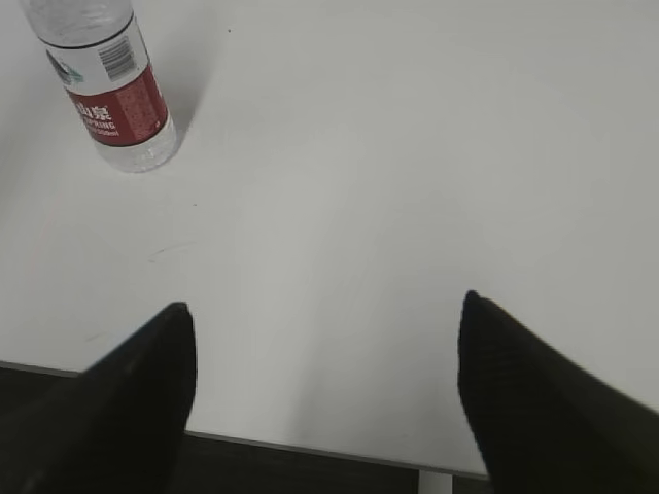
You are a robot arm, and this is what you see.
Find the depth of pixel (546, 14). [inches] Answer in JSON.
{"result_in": 21.6}
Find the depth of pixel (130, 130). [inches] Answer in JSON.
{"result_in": 14.8}
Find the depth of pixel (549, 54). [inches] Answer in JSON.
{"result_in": 20.1}
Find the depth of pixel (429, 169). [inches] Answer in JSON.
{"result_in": 16.8}
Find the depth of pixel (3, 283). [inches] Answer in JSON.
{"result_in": 14.3}
